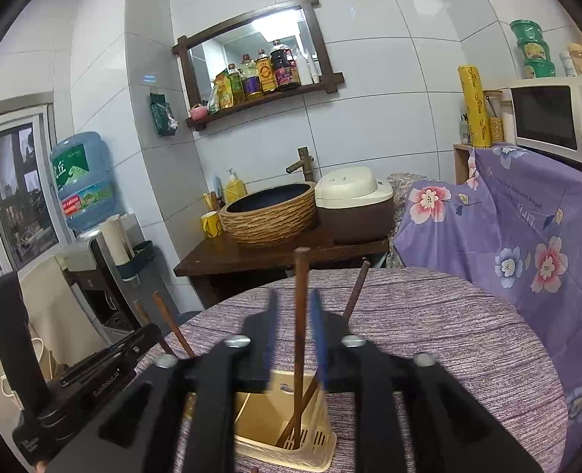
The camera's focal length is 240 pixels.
The estimated depth of the point at [420, 293] from the camera is 41 centimetres.
From the viewpoint of this photo, the point at [360, 240] is 67 centimetres away.
The point at [143, 125] appears at a camera distance of 73 centimetres.
The depth of the point at [397, 138] exceeds that of the point at [368, 174] by 29 centimetres.
The point at [355, 140] sits 98 centimetres from the camera.
The distance of the point at [397, 138] from the point at [143, 125] is about 111 centimetres.
The point at [448, 66] appears at a camera distance of 72 centimetres.
